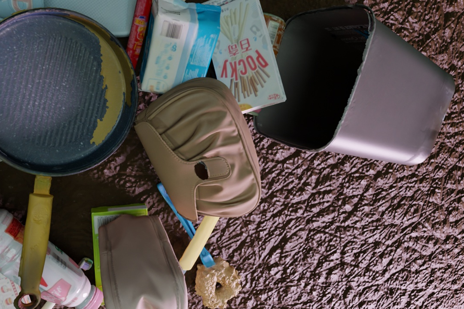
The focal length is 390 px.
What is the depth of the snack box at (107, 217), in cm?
62.2
